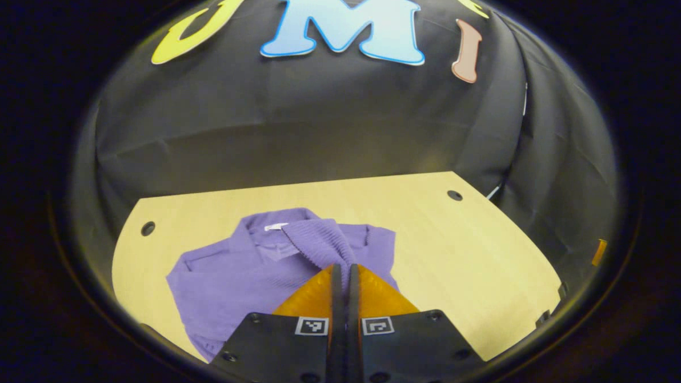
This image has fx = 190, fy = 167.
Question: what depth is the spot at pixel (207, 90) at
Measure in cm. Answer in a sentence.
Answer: The photo places the spot at pixel (207, 90) at a depth of 27.5 cm.

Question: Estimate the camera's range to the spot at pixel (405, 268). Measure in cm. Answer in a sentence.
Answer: The spot at pixel (405, 268) has a depth from the camera of 27.9 cm.

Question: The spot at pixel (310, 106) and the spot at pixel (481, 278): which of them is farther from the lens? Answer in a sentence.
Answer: Out of the spot at pixel (310, 106) and the spot at pixel (481, 278), the one further from the camera is the spot at pixel (310, 106).

